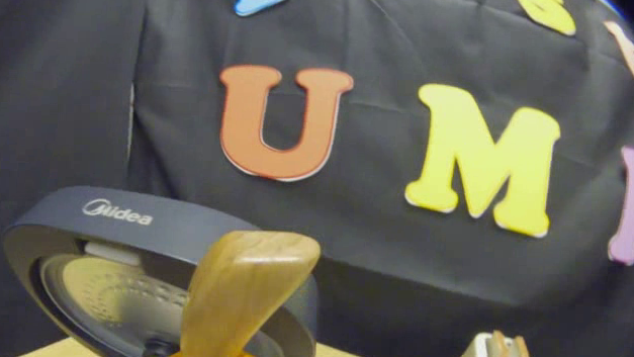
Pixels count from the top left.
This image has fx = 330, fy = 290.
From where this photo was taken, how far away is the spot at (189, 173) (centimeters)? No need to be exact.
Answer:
About 77 cm.
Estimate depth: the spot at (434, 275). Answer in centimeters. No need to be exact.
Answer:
About 68 cm.
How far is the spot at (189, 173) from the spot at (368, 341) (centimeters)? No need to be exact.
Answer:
About 65 cm.
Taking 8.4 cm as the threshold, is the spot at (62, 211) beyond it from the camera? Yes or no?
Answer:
Yes.
